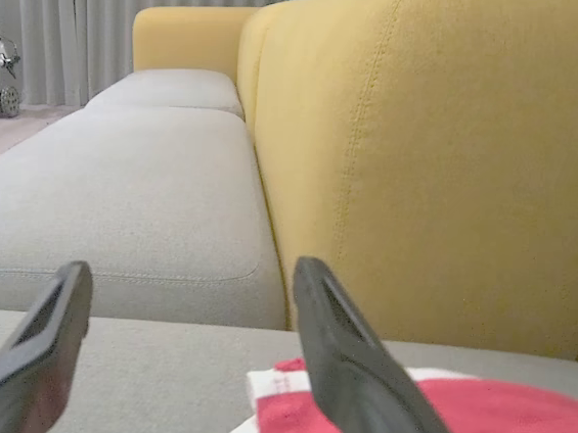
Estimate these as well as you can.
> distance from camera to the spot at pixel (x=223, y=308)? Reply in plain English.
The distance from the camera to the spot at pixel (x=223, y=308) is 58.7 cm.
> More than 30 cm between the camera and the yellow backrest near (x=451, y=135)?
Yes.
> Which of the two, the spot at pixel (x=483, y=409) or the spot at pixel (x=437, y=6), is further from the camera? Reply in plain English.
Comparing how far the spot at pixel (x=483, y=409) and the spot at pixel (x=437, y=6) are from the camera, the farther is the spot at pixel (x=437, y=6).
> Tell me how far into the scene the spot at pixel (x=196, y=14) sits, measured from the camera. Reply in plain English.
Judging by eye, the spot at pixel (x=196, y=14) is 269.8 cm from the camera.
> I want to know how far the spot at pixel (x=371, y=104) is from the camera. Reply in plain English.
The spot at pixel (x=371, y=104) is at a depth of 49.1 cm.
